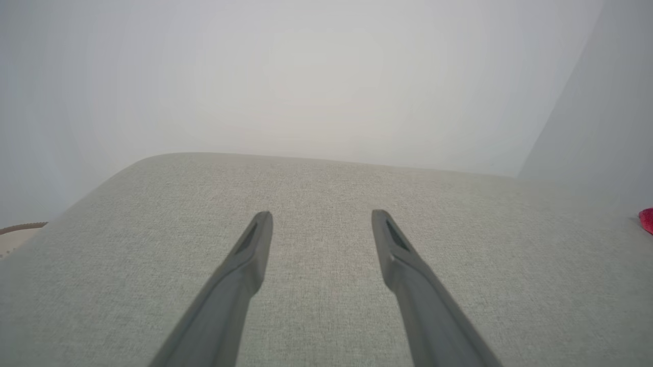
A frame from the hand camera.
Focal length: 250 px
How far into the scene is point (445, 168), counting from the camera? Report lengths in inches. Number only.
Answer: 28.8
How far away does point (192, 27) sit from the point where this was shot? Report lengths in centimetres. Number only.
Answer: 54.3
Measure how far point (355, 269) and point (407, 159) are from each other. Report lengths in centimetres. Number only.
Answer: 53.0
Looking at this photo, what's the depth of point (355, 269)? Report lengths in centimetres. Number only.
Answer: 25.1
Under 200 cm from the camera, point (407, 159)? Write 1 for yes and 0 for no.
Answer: 1
